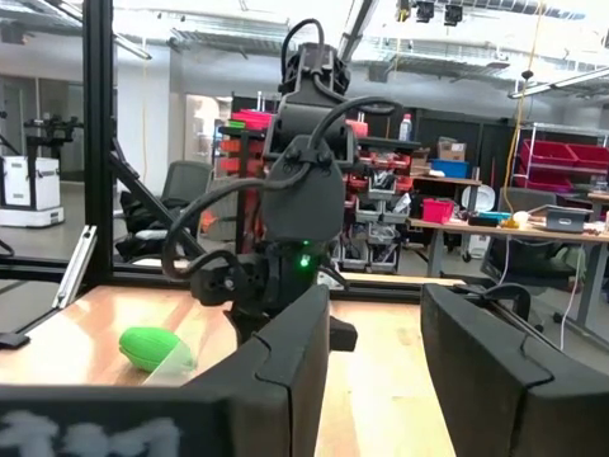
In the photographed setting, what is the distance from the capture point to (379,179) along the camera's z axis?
88.65 inches

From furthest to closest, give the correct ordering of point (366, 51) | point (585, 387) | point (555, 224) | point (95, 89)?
point (366, 51)
point (555, 224)
point (95, 89)
point (585, 387)

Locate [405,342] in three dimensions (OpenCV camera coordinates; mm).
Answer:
(150, 168, 596)

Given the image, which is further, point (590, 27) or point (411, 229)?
point (590, 27)

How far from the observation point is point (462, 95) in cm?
473.9

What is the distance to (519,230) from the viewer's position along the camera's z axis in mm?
2298

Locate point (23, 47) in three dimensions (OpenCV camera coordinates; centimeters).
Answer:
(-306.1, -197.8, 468.9)

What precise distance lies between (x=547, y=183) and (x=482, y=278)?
1.867 metres

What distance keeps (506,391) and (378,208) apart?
224.5cm

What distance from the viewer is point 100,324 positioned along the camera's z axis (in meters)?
0.597

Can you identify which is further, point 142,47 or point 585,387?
point 142,47

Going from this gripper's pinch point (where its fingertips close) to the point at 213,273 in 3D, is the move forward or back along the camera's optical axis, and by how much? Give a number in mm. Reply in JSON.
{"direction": "forward", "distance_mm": 214}

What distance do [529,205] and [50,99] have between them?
16.382 feet

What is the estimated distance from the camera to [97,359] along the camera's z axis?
1.649ft

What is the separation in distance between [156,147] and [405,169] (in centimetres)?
354.3

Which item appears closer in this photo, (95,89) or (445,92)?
(95,89)

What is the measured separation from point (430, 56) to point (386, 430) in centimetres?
490.4

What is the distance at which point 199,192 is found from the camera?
2290mm

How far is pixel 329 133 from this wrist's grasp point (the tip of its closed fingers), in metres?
0.271

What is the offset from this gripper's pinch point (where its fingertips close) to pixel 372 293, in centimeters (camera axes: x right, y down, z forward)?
(11.0, 10.4, 65.4)

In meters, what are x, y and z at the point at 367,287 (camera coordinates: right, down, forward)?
(0.125, 0.116, 0.798)

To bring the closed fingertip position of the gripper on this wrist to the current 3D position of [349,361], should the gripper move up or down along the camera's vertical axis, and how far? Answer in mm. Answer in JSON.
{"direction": "down", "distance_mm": 155}

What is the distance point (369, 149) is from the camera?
224.6cm

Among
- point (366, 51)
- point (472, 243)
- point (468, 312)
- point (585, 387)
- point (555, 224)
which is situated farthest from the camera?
point (366, 51)

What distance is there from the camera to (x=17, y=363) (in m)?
0.488

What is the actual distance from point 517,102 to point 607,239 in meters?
3.021

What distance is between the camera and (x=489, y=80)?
4710mm
